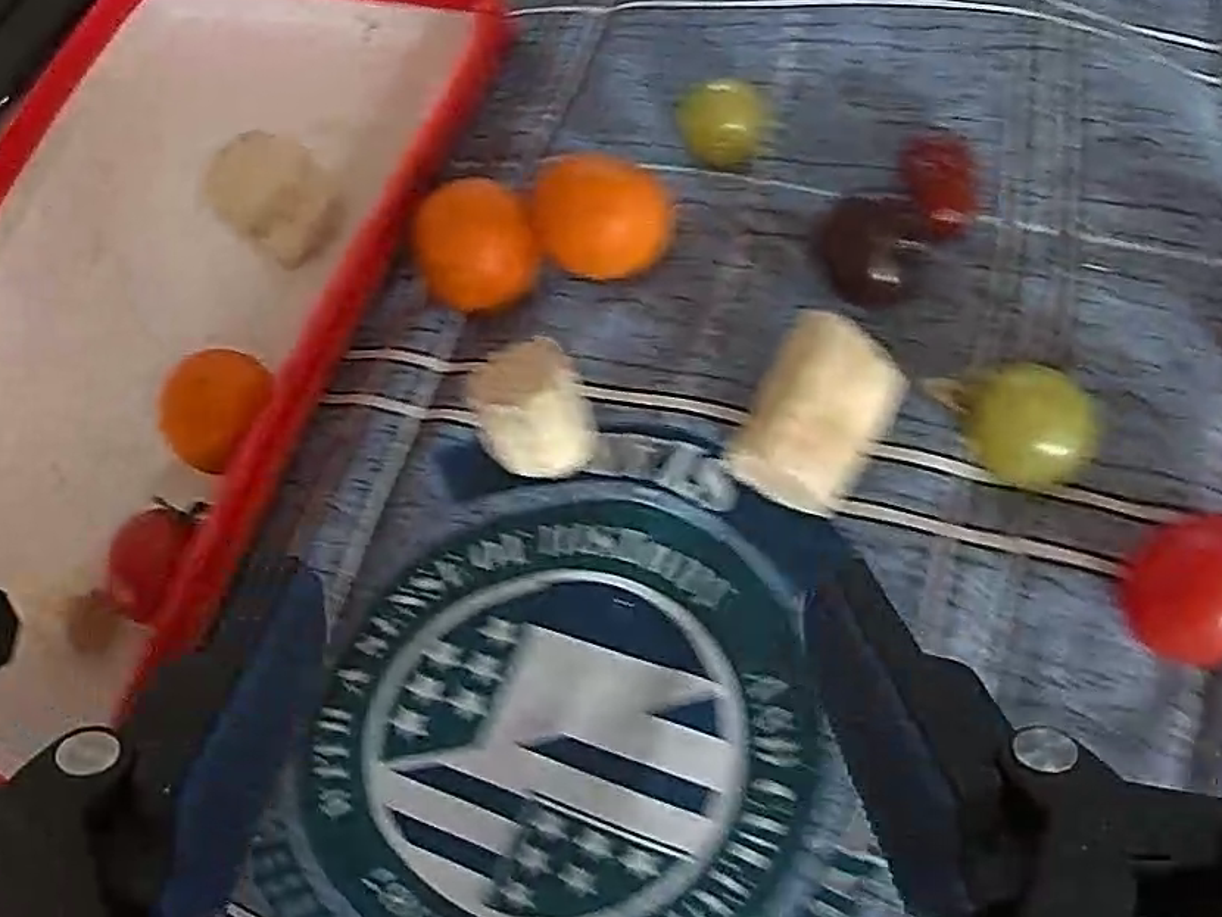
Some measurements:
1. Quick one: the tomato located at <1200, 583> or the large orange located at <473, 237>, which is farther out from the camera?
large orange
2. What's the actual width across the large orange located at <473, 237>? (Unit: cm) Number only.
3.2
